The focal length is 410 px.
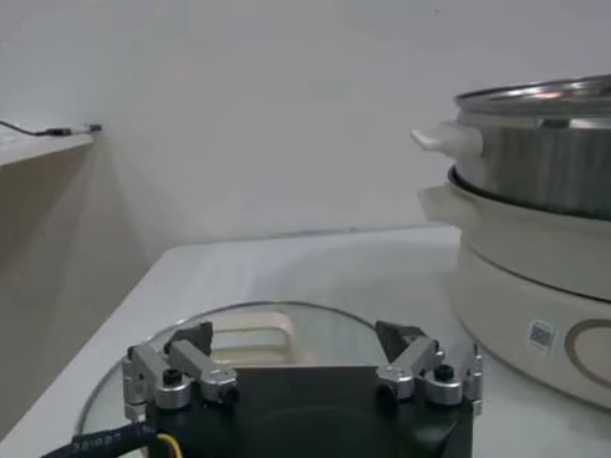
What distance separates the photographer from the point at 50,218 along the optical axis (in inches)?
27.84

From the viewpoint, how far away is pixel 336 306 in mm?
480

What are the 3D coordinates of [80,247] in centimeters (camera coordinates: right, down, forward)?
(-41.8, 3.3, 72.5)

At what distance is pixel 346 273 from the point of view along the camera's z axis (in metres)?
0.562

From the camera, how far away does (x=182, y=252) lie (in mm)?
677

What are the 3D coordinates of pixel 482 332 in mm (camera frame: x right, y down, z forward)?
(154, 91, 369)

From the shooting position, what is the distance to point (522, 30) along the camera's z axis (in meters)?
0.602

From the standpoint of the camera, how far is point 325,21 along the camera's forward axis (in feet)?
1.978

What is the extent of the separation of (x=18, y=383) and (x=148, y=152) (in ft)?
2.007

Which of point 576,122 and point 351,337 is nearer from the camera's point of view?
point 576,122

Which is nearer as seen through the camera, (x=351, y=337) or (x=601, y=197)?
(x=601, y=197)

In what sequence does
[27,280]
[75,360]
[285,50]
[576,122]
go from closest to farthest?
[576,122], [75,360], [285,50], [27,280]

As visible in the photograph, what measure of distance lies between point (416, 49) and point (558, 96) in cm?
23.3

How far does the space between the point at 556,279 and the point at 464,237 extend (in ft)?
0.312

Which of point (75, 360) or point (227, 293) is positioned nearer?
point (75, 360)

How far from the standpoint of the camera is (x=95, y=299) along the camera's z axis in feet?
2.493

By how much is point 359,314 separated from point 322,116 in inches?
13.03

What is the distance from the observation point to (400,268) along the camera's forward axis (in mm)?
564

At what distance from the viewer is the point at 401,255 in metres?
0.604

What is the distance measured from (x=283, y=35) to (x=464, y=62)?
10.65 inches

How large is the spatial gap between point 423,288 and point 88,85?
1.945 feet

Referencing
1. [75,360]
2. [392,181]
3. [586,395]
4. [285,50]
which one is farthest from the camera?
[392,181]

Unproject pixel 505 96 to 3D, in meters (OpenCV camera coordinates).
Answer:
(0.204, -0.135, 0.433)
